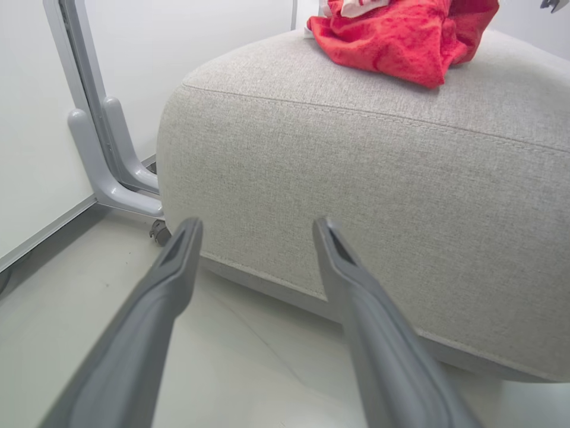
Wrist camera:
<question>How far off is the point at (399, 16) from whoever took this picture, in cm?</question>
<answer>23.8cm</answer>
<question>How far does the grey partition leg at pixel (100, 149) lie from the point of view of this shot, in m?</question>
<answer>0.536m</answer>
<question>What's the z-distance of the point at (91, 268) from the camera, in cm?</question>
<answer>50.4cm</answer>
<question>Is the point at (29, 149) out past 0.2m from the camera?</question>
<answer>yes</answer>
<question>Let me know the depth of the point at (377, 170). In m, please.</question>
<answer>0.251m</answer>
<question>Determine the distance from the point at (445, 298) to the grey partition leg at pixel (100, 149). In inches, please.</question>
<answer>23.9in</answer>
